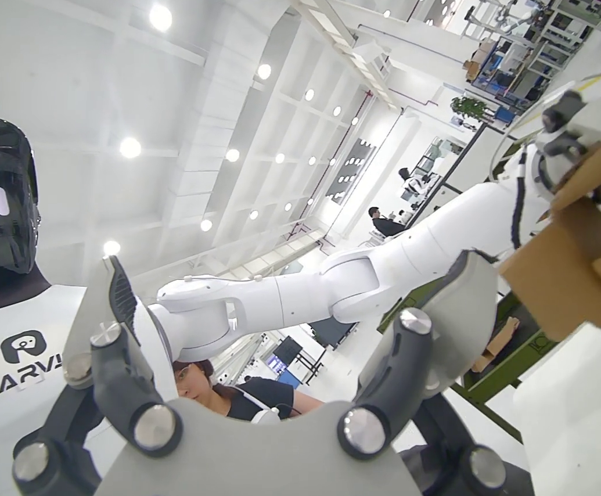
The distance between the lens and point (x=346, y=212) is 5.875m.
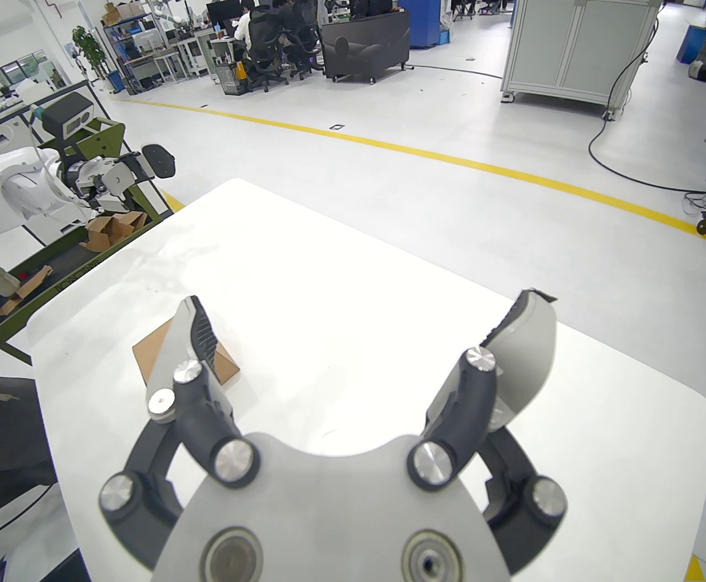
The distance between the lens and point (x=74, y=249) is 0.904m.
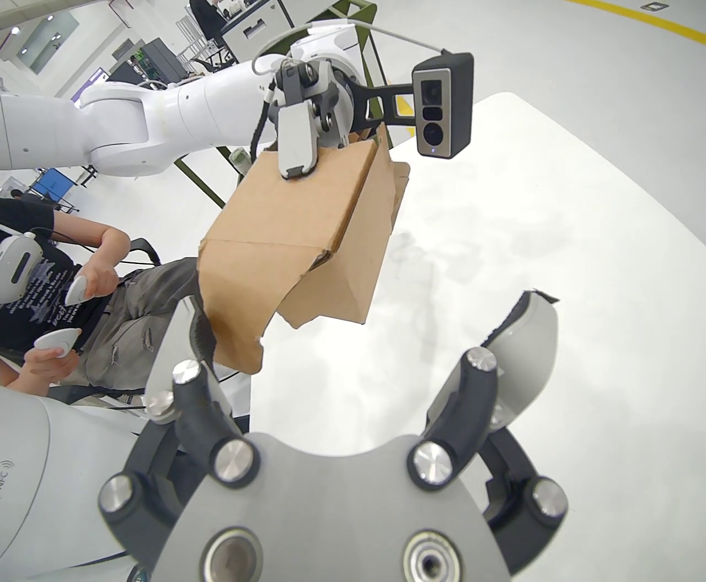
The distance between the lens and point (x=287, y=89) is 0.166m.
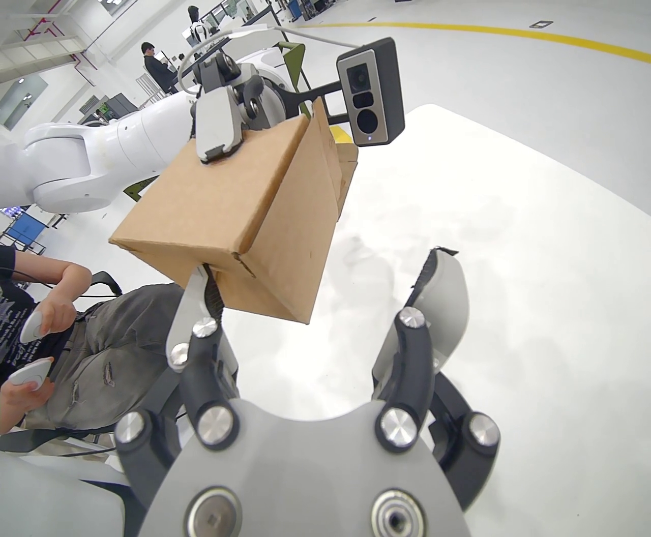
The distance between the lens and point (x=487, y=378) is 0.223m.
